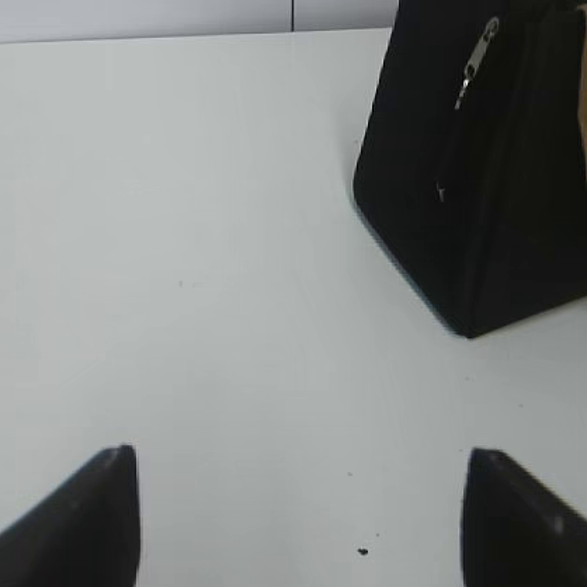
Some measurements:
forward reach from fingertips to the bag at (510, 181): 245 millimetres
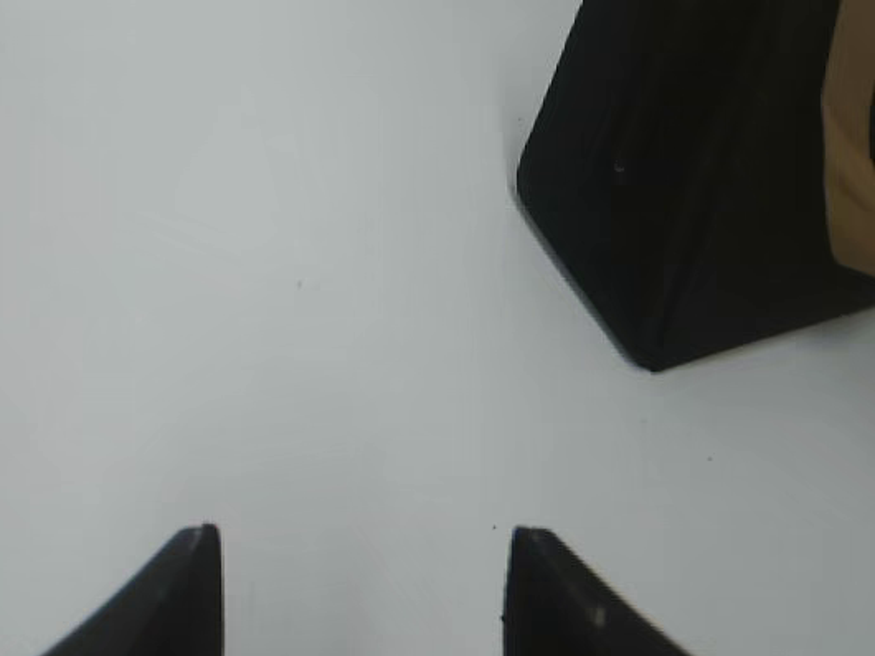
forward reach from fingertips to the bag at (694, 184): 234 millimetres
